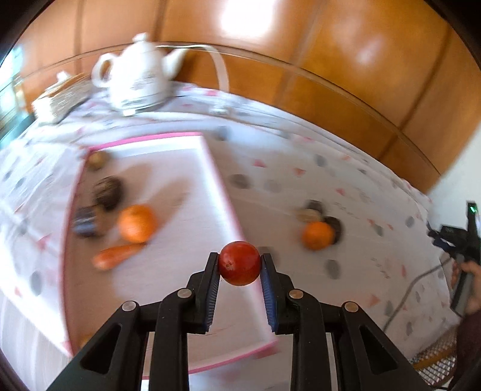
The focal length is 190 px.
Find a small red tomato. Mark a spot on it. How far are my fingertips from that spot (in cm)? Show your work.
Where the fingertips would meet: at (238, 257), depth ≈ 13.1 cm
Small red tomato: at (239, 260), depth ≈ 10.3 cm
Ahead = object depth - fingertip depth = 10.3 - 13.1 = -2.8 cm
Right of the fingertips ≈ 0.1 cm
Down from the fingertips ≈ -0.6 cm
Straight-line distance = √(ahead² + right² + down²) = √((-2.8)² + 0.1² + (-0.6)²) = 2.9 cm
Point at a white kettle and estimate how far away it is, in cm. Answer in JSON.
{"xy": [142, 74], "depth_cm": 27.1}
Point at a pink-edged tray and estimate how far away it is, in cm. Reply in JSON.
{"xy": [171, 173], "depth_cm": 24.9}
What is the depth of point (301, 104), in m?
0.425
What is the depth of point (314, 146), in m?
0.375
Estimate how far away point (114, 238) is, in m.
0.173
